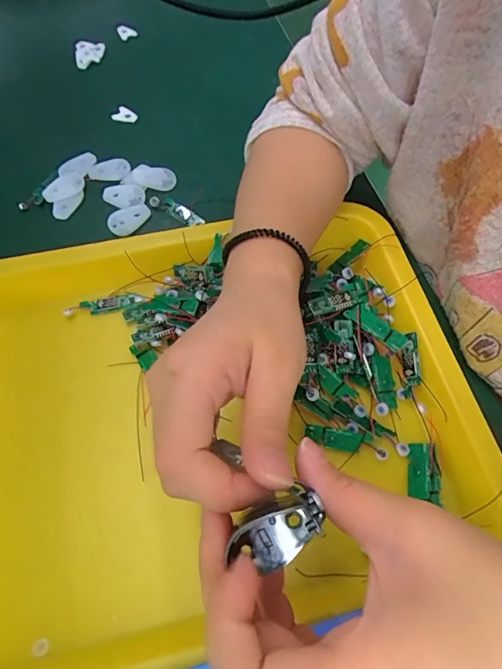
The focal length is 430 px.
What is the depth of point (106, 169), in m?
0.371
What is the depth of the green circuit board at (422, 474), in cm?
25.6
